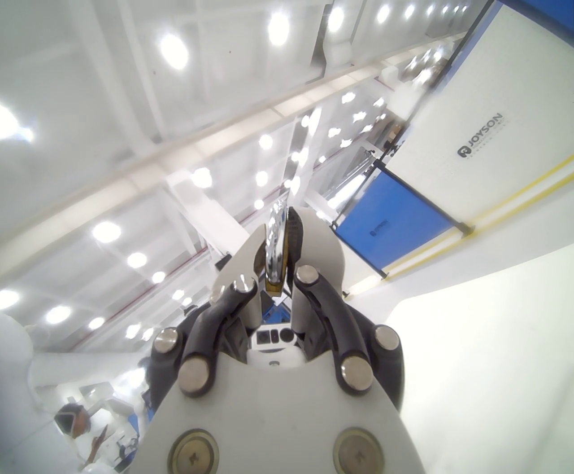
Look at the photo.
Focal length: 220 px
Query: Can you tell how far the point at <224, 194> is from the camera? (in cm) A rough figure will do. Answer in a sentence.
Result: In camera coordinates, the point at <224, 194> has a depth of 452 cm.
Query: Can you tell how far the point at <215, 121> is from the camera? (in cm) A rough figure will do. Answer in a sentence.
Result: In camera coordinates, the point at <215, 121> has a depth of 327 cm.
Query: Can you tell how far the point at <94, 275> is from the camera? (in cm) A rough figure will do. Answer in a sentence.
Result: In camera coordinates, the point at <94, 275> has a depth of 358 cm.
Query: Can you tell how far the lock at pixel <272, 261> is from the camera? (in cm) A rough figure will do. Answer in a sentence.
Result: In camera coordinates, the lock at pixel <272, 261> has a depth of 16 cm.
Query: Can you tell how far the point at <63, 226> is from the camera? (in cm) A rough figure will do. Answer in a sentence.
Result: In camera coordinates, the point at <63, 226> has a depth of 231 cm.
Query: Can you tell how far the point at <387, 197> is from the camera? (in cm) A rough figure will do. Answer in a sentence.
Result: In camera coordinates, the point at <387, 197> has a depth of 250 cm.
